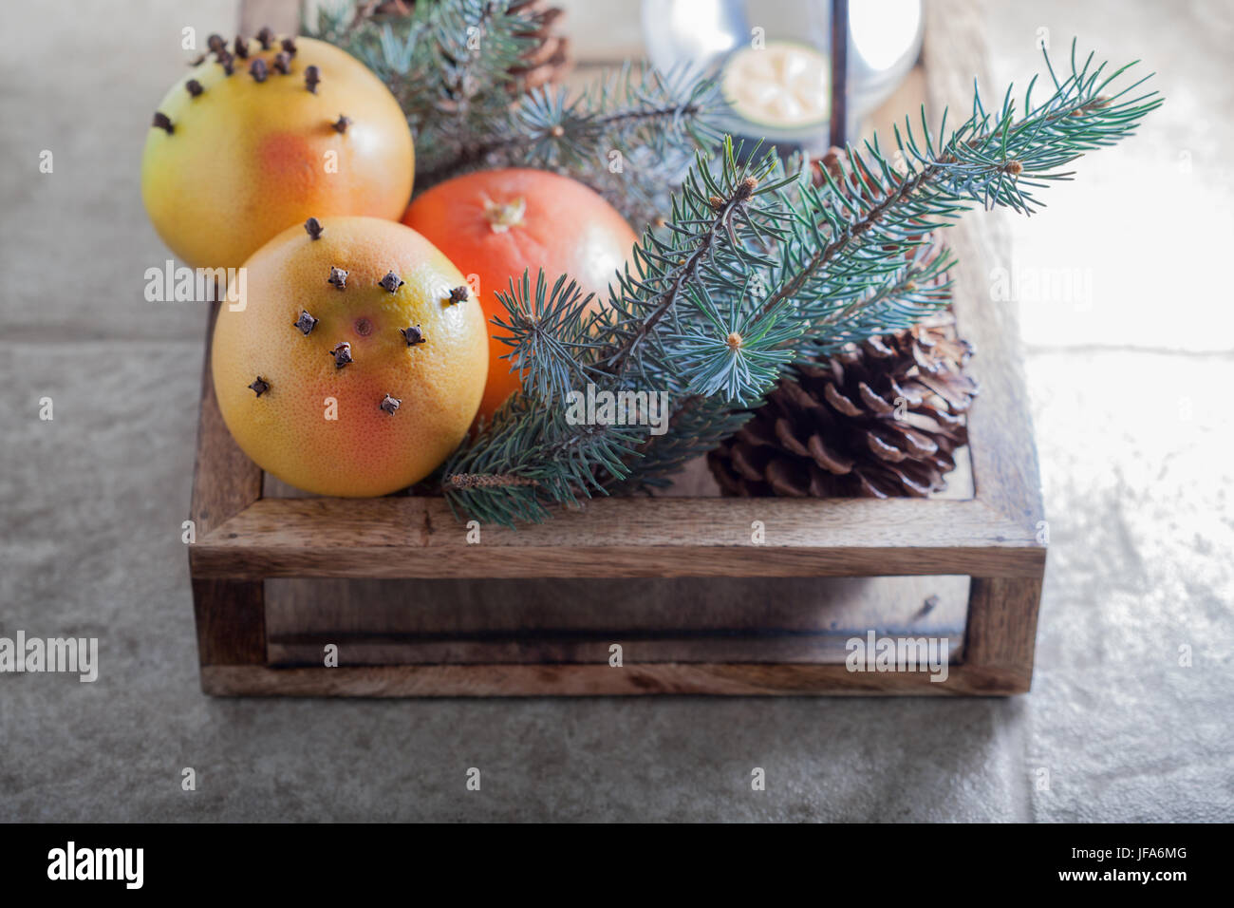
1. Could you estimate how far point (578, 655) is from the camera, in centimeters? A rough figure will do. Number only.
67
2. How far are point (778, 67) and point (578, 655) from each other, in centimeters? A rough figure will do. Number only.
29
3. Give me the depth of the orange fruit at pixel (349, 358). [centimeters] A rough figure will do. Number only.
58
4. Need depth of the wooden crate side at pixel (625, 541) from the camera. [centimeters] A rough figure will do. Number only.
61
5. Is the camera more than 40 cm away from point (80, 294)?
Yes.
